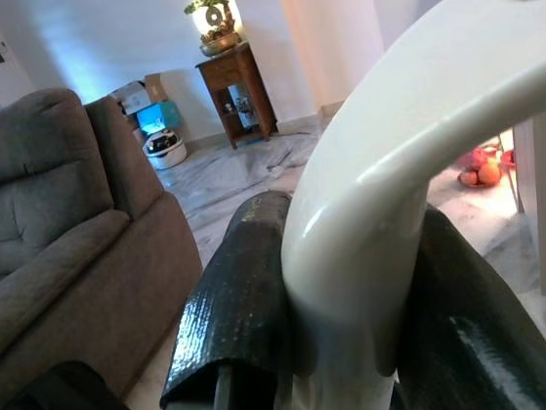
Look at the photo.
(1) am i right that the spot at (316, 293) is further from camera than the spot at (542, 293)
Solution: no
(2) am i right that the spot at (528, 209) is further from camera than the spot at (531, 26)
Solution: yes
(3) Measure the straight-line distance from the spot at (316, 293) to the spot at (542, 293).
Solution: about 126.4 cm
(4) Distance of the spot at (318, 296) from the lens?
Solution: about 6.0 cm
